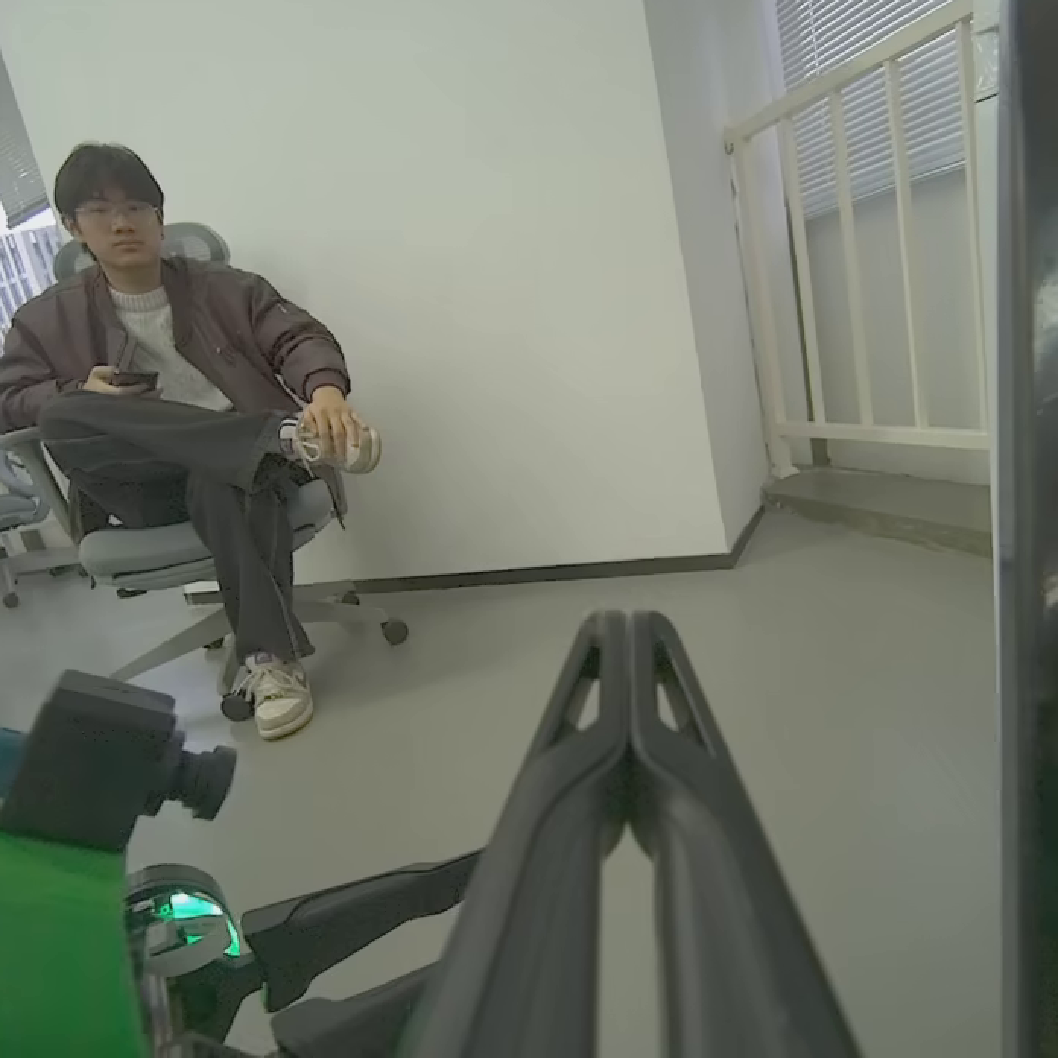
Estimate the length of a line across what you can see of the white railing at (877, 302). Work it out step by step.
True size ≈ 89.4 cm
Edge pixels: (847, 63), (896, 443)
Size in the image = √((896 - 847)² + (443 - 63)²) = 383 px
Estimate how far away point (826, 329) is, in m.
2.074
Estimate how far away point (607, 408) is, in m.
1.734
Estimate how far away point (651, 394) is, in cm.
169.4
